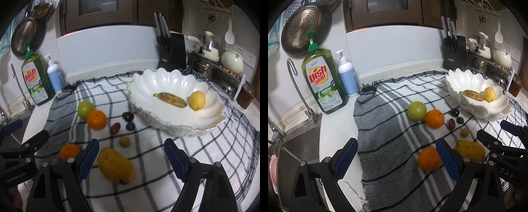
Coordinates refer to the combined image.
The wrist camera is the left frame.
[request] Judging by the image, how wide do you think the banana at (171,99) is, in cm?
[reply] 2.9 cm.
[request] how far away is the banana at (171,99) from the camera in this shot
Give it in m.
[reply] 0.269 m.
